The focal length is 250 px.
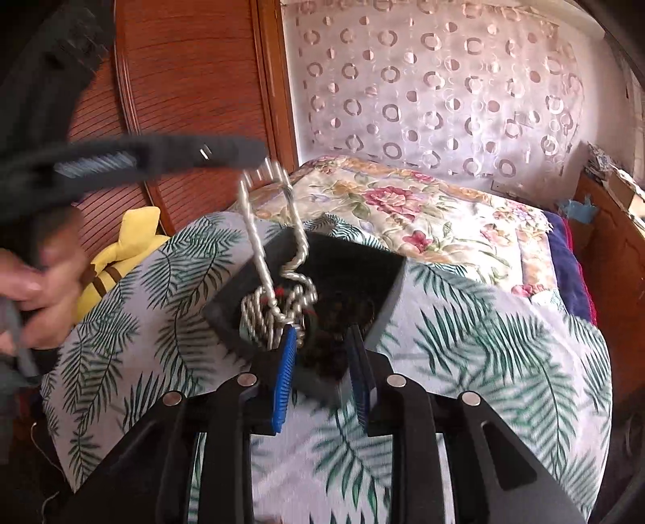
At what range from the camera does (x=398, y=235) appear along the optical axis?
2.614 feet

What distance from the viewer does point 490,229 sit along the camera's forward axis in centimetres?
80.8

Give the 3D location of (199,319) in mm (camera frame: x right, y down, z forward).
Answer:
(-134, 53, 248)

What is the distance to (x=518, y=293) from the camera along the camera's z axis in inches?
21.82

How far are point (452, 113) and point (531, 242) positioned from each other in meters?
1.212

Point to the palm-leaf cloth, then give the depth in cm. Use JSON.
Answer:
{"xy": [504, 343], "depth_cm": 18.4}

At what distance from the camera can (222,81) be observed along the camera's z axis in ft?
2.542

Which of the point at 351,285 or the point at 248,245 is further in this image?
the point at 248,245

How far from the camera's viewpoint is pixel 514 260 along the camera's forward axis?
663 millimetres

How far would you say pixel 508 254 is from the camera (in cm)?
68.6

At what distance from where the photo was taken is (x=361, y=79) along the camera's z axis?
1.489 meters

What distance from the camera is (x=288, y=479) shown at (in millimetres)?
129

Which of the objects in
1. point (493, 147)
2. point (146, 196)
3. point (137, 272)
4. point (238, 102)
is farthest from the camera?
point (493, 147)

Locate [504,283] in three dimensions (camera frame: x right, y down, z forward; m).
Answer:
(0.543, 0.035, 0.591)

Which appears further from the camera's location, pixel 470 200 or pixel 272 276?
pixel 470 200

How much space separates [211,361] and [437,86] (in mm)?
1996

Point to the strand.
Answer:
[258,246]

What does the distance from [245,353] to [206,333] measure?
76 millimetres

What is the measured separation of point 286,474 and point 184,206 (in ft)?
3.273
